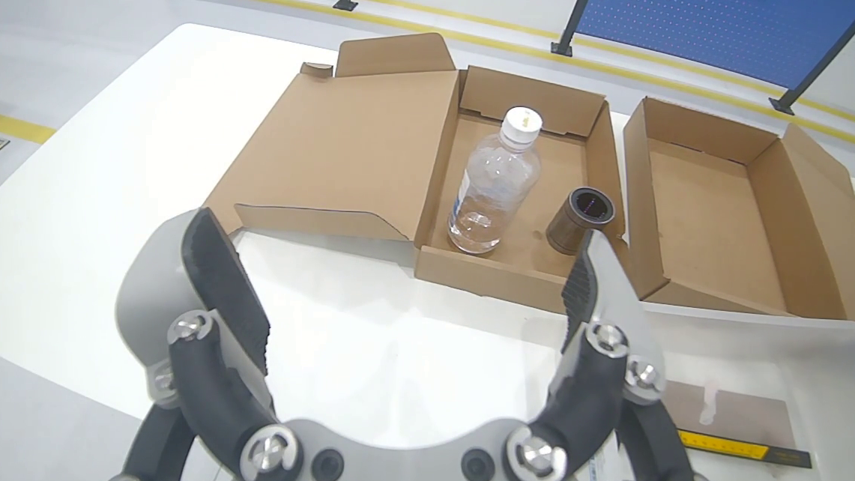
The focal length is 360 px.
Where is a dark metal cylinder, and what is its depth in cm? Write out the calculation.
Pixel: (581, 218)
Opposite edges: (549, 244), (605, 194)
Apparent span = √((605 − 549)² + (244 − 194)²) = 75 px
True span ≈ 8.3 cm
Distance = focal length × true span ÷ apparent span = 360 × 8.3 ÷ 75 = 39.8 cm
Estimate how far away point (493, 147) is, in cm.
31.5
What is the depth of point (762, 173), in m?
0.503
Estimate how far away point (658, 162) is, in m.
0.533
